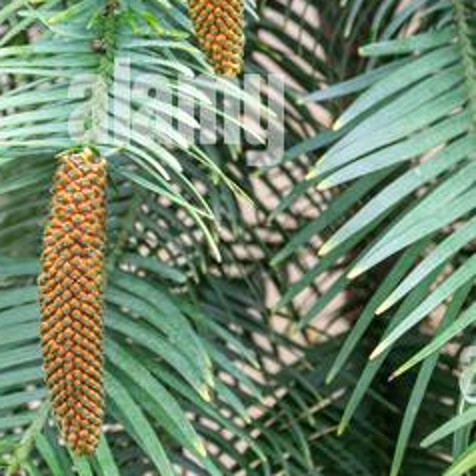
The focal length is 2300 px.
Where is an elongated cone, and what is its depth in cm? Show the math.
Pixel: (77, 299)
Edge pixels: (77, 155), (77, 451)
Span in the image = 451 - 155 = 296 px
True span ≈ 9.8 cm
Distance = focal length × true span / span in the image = 2300 × 9.8 / 296 = 76.1 cm
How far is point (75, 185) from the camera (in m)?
0.761
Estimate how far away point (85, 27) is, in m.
0.812
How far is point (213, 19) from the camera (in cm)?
75.5
